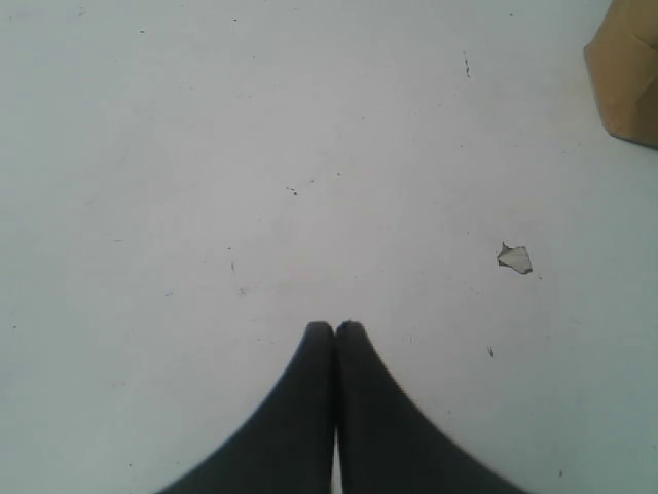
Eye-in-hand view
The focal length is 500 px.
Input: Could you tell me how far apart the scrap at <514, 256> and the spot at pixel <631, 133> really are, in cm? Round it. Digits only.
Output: 17
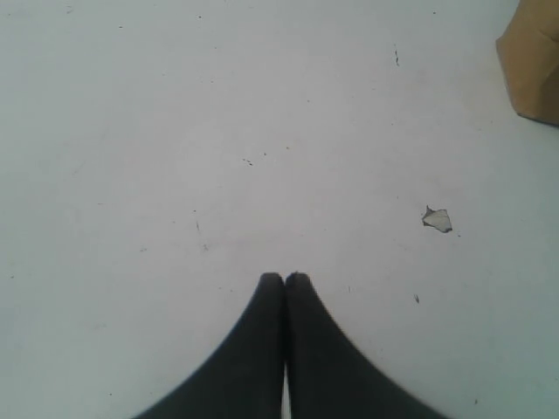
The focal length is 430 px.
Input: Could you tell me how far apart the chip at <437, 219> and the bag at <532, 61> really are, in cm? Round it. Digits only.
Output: 19
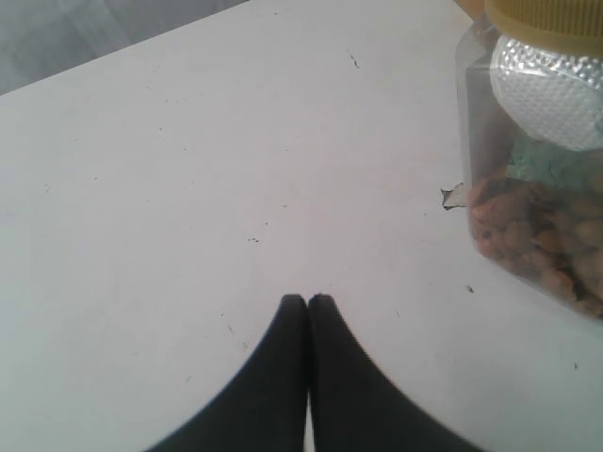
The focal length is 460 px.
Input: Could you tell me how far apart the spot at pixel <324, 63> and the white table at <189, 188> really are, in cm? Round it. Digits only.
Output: 19
